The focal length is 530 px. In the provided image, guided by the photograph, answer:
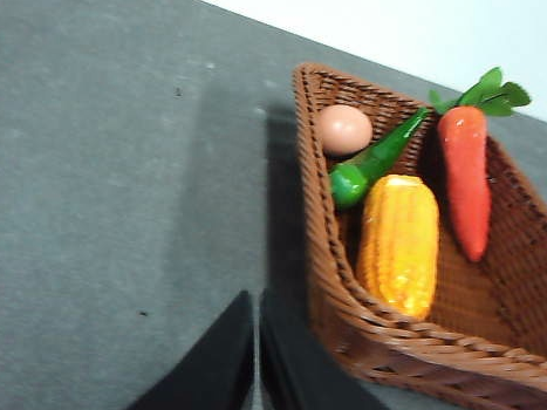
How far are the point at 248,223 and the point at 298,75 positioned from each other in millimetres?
142

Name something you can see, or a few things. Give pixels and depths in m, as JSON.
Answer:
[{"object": "wicker basket", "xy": [460, 357], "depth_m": 0.233}, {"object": "corn", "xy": [400, 243], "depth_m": 0.303}, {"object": "carrot", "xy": [465, 180], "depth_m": 0.427}, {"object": "green pepper", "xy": [371, 164], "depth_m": 0.403}]

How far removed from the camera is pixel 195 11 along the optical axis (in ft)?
2.169

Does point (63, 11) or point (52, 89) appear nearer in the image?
point (52, 89)

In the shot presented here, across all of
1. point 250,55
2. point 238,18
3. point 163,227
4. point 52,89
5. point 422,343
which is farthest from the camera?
point 238,18

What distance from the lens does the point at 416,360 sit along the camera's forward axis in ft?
0.836

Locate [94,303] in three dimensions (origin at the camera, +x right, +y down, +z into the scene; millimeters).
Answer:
(-87, 48, 261)

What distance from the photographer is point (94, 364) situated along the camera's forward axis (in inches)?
9.32

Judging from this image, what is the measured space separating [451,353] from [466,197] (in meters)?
0.213

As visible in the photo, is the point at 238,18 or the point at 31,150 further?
the point at 238,18

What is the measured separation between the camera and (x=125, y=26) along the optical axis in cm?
53.8

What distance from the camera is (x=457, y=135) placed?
1.471ft

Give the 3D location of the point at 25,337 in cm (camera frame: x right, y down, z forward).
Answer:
(-10.8, 5.8, 23.4)

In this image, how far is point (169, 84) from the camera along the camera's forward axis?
47.4 centimetres

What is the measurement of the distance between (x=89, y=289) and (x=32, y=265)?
0.102 feet

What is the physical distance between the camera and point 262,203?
0.383 metres

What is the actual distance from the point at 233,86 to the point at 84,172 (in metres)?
0.229

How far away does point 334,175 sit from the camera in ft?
1.181
